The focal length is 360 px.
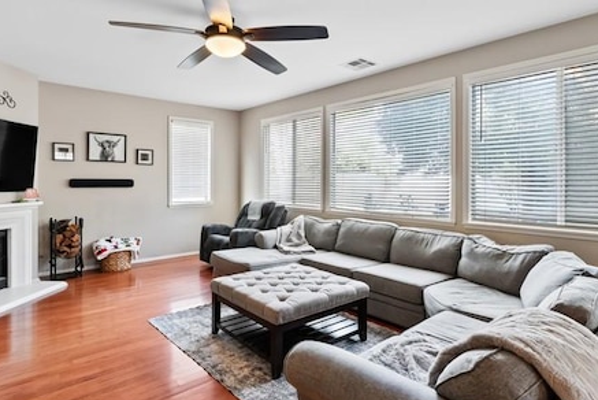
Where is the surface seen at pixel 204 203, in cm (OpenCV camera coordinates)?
(-166, 4, 627)

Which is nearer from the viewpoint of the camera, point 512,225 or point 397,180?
point 512,225

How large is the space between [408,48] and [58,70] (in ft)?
13.0

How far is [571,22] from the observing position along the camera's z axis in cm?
286

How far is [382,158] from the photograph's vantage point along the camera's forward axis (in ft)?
14.4

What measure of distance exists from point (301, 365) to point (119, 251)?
437 cm

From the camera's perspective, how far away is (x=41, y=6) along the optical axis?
2.57 metres

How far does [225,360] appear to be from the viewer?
2.63 metres

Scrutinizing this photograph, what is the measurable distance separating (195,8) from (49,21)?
4.12 ft

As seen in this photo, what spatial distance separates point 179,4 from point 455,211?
3.14m

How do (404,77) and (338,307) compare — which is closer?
(338,307)

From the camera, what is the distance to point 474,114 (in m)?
3.51

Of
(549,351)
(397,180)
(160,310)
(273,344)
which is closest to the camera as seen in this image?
(549,351)

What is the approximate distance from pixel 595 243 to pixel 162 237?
5420 millimetres

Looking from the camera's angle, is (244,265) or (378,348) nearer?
(378,348)

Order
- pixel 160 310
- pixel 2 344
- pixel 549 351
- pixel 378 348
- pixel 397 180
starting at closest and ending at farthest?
pixel 549 351 → pixel 378 348 → pixel 2 344 → pixel 160 310 → pixel 397 180

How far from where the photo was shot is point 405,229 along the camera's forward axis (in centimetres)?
387

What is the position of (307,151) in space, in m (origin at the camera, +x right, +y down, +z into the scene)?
(0.12, -0.75, 5.39)

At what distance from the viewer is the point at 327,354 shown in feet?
4.61

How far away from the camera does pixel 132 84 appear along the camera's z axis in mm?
4714

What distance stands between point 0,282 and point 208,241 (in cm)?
234

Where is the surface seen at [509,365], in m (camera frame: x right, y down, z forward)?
(0.58, 0.45, 1.01)

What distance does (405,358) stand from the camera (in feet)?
6.03
